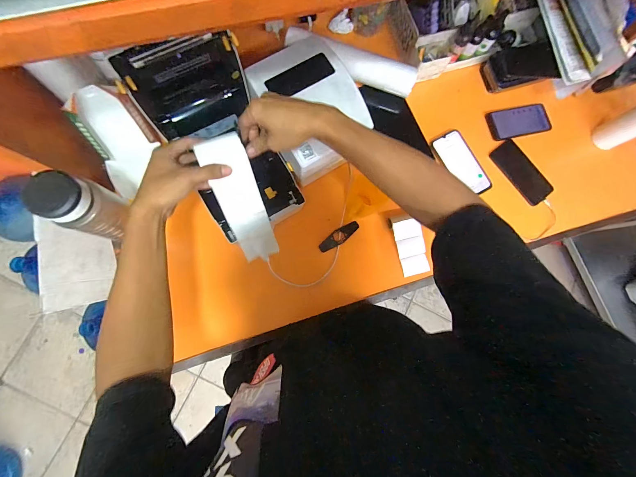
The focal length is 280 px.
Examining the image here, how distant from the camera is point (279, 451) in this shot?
1.826ft

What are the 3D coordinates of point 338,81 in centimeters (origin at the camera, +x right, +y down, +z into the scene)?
(3.8, -29.2, 51.2)

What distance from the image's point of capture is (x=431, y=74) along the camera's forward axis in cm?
67.9

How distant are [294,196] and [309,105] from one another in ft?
0.727

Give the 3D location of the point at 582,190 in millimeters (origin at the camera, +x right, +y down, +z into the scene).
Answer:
(810, -148, 846)

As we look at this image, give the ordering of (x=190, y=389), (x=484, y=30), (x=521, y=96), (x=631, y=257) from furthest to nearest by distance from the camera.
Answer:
(x=631, y=257) → (x=190, y=389) → (x=521, y=96) → (x=484, y=30)

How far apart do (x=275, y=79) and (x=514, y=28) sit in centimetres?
59.6

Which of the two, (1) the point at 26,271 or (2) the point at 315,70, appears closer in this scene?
(2) the point at 315,70

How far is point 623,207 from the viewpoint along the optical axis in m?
0.806

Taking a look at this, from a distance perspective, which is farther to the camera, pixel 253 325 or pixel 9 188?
pixel 9 188

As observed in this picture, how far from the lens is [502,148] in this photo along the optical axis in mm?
685

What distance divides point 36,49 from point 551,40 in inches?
34.42

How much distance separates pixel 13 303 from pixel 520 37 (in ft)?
7.088

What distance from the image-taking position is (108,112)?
517 mm

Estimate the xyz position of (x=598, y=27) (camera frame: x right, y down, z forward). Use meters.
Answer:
(0.559, -0.421, 0.550)

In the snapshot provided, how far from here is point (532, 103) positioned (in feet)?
2.384

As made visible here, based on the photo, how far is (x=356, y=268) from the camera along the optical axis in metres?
0.641

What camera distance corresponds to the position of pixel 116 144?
21.64 inches

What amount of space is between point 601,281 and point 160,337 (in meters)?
1.969

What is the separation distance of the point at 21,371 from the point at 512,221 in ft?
6.363

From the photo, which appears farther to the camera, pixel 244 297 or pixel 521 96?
pixel 521 96

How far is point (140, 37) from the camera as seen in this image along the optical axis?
0.272m

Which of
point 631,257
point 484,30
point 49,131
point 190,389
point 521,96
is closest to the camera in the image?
point 49,131
